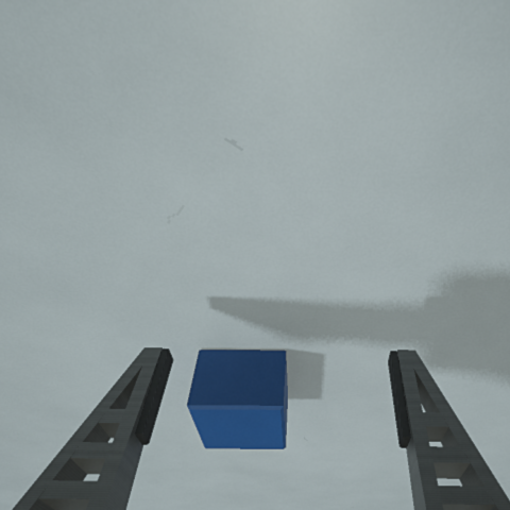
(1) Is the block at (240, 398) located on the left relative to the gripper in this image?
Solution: yes
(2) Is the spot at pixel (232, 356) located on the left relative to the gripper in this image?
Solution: yes
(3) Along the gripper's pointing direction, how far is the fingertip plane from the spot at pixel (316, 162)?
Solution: approximately 0.020 m
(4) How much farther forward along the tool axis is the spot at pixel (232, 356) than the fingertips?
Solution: approximately 0.018 m
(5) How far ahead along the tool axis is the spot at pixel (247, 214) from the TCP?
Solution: approximately 0.020 m
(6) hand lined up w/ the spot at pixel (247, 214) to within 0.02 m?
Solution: no
